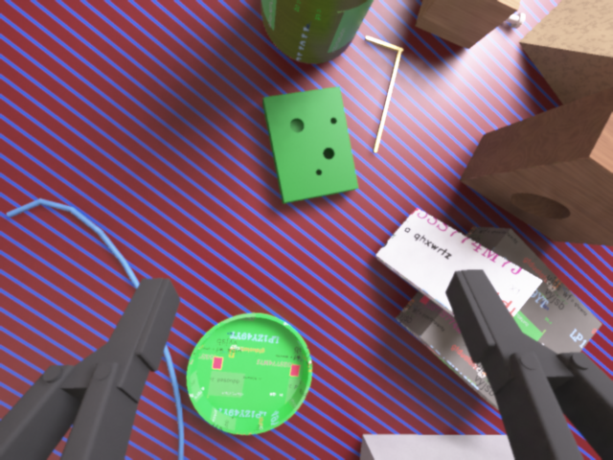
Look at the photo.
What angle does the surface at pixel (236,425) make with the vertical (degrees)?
Approx. 15°
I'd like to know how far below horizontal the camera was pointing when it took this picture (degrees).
Approx. 81°
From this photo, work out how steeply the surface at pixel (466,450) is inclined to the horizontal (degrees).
Approx. 90°
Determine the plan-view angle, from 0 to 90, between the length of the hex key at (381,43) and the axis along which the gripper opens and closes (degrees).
Approx. 74°
